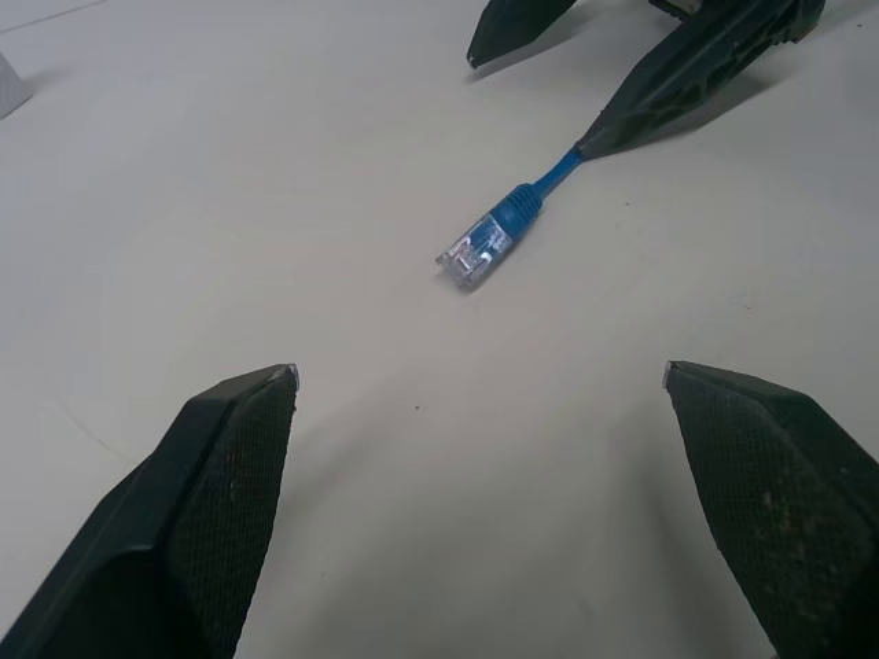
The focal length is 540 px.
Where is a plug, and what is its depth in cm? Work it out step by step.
Location: (477, 249)
Endpoints: (481, 219), (508, 250)
Size in the image = sqrt((508 - 481)^2 + (250 - 219)^2) = 41 px
Actual size ≈ 1.2 cm
Depth = focal length * actual size / size in the image = 540 * 1.2 / 41 = 15.8 cm
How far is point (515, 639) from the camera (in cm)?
10.3
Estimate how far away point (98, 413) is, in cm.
14.5
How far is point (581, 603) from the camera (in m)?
0.10
